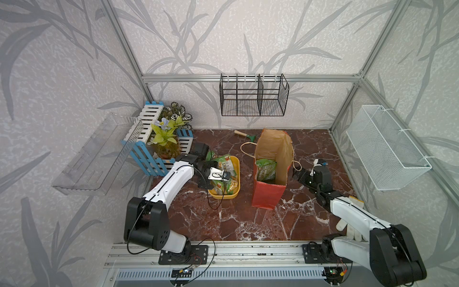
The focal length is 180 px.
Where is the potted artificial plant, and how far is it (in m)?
(166, 138), 0.851 m
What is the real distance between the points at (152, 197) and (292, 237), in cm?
64.1
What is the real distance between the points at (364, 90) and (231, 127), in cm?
81.3
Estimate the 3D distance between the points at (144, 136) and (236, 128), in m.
0.610
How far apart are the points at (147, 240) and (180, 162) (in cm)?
23.7
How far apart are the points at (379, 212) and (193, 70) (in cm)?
119.8
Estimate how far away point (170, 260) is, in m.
0.738
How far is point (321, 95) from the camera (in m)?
1.081
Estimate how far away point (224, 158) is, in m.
0.992
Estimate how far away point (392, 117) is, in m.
0.749
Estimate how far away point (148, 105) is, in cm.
96.5
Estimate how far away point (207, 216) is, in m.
0.858
